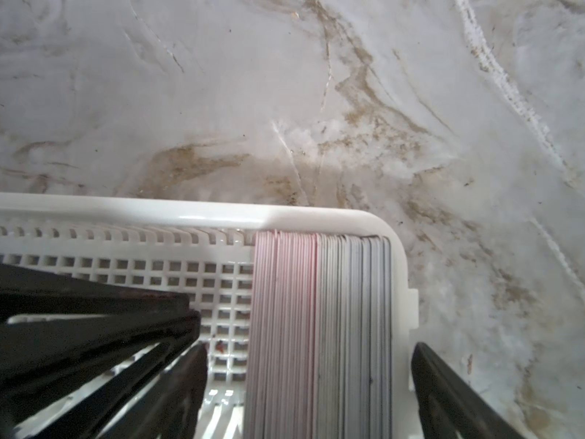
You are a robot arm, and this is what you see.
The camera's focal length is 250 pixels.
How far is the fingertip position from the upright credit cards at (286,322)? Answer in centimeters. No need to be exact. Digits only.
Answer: 3
